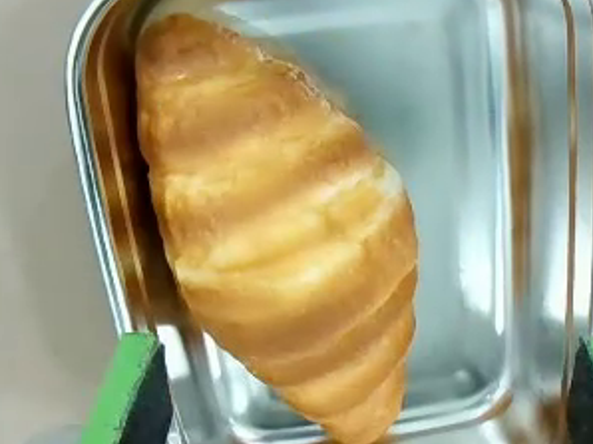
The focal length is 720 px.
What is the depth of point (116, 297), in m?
0.16
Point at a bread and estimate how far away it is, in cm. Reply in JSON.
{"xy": [277, 223], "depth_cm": 17.6}
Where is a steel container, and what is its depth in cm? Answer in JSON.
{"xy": [588, 174], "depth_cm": 18.2}
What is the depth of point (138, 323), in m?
0.17
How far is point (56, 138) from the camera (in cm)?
20.9
